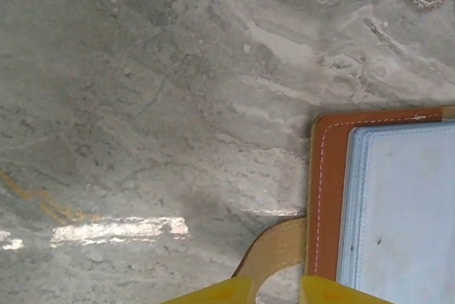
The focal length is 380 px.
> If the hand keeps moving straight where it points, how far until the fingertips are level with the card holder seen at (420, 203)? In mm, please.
about 62 mm
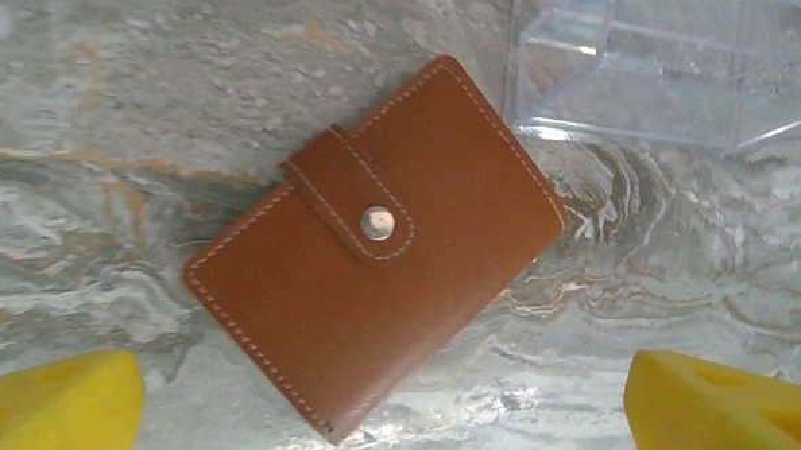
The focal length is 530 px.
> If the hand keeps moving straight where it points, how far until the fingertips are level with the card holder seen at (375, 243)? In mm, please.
about 61 mm
